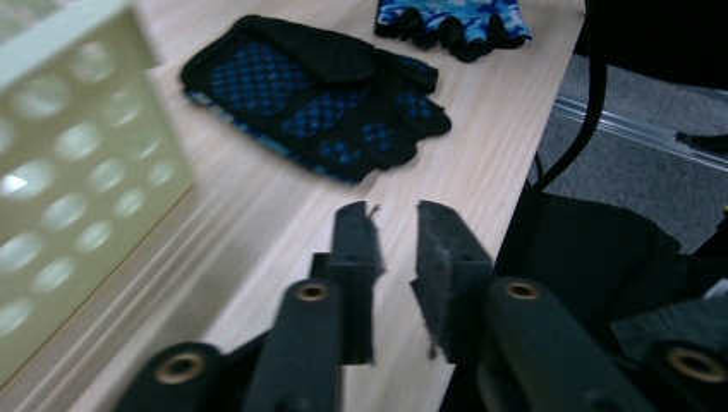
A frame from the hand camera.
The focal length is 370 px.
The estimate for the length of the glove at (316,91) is twelve centimetres.
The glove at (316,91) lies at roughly eighteen centimetres from the camera.
